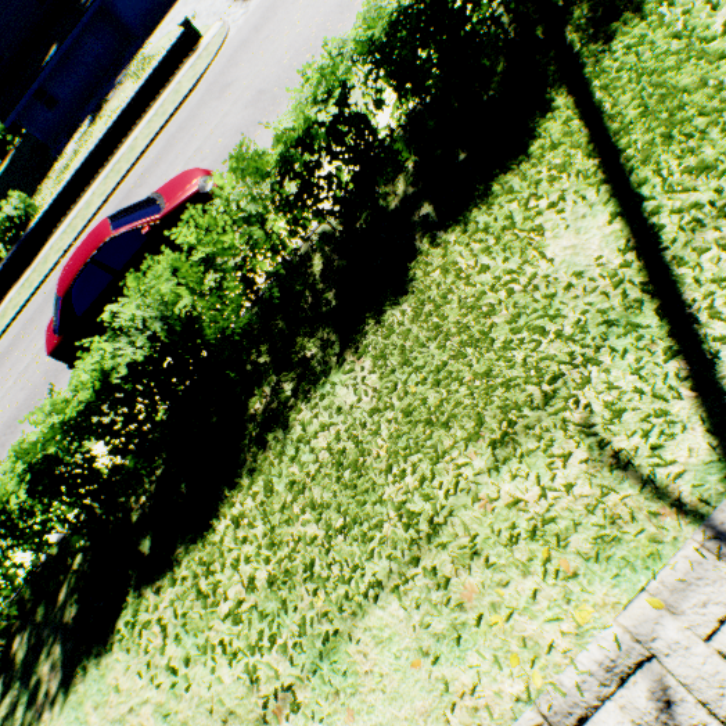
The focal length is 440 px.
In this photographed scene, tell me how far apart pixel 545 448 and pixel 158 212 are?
7890 millimetres

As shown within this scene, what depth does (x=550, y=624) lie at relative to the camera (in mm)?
3322

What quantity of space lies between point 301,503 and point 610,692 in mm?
3046

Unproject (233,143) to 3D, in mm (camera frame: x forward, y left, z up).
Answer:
(10820, 3251, 5487)

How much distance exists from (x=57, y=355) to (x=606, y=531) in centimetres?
932

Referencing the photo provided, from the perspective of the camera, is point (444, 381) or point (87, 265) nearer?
point (444, 381)

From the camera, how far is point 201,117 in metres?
13.2

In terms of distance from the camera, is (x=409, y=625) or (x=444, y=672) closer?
(x=444, y=672)

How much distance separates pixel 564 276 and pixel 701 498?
7.19 ft

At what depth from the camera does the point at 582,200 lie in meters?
4.65

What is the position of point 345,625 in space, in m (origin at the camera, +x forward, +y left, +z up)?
(4.14, 0.17, -2.42)

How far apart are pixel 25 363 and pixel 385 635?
13.7m

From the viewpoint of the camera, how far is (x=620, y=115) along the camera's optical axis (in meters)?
4.78

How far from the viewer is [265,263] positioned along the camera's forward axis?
6.90 metres

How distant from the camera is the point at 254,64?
1249 centimetres

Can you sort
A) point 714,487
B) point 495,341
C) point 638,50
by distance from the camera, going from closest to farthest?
point 714,487
point 495,341
point 638,50

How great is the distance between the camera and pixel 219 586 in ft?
16.8

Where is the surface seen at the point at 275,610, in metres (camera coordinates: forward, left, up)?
(4.61, 0.92, -2.56)

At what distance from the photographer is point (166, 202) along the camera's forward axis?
8.34 metres

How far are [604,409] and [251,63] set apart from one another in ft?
45.5

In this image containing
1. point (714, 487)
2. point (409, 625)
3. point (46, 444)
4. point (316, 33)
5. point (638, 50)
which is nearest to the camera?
point (714, 487)

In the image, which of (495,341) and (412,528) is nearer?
(412,528)

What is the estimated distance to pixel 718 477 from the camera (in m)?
3.16
